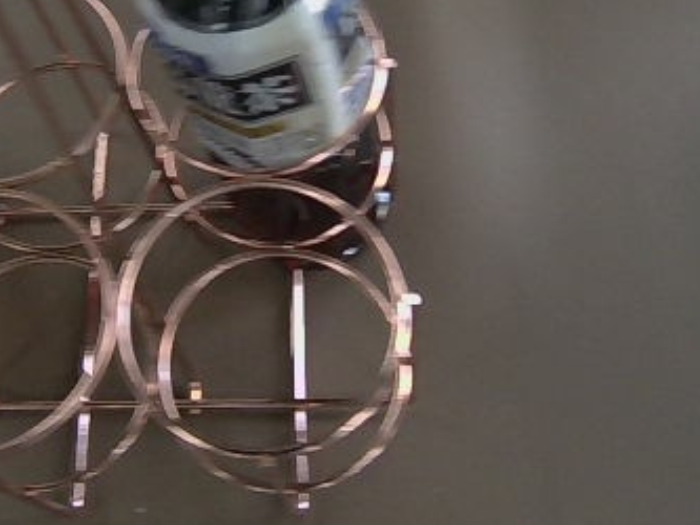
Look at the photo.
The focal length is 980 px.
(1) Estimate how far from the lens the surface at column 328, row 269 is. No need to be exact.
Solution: 42 centimetres
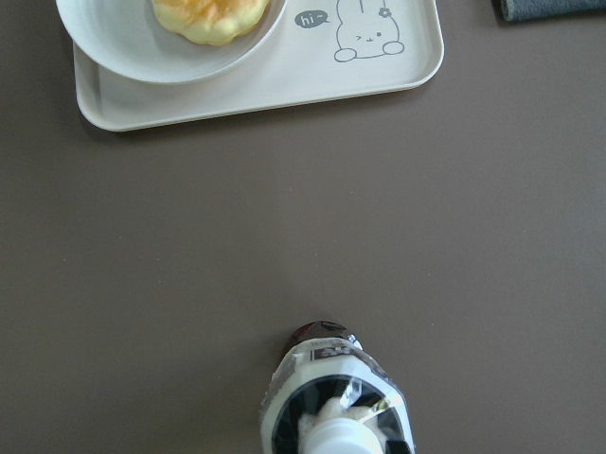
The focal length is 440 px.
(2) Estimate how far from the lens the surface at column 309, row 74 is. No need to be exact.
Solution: 37 centimetres
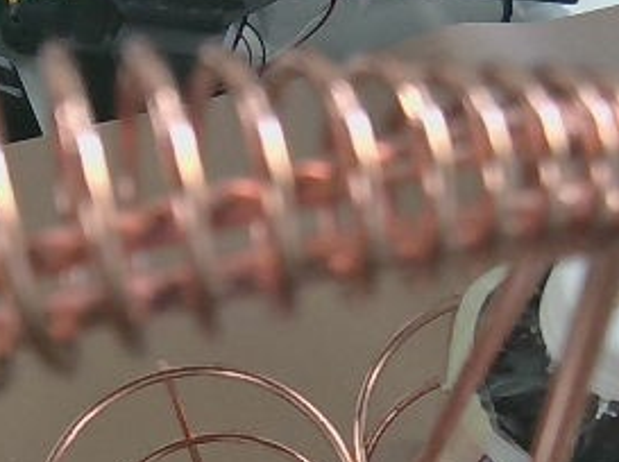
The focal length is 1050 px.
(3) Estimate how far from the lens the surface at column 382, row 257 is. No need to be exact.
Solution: 7 centimetres
